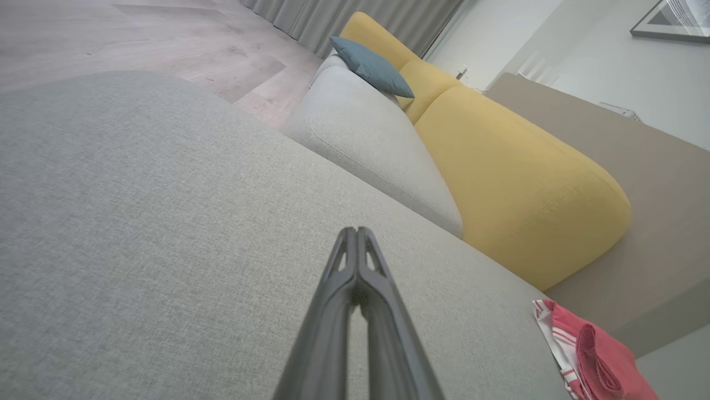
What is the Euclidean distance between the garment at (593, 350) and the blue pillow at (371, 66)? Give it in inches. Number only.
63.4
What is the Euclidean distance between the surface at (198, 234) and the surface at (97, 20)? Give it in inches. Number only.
57.4
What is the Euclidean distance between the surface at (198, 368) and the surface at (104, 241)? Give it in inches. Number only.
4.0
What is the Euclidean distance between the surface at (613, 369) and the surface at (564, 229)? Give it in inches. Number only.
16.5
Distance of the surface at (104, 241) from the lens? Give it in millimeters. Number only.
170
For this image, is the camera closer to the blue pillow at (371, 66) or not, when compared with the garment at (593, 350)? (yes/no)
no
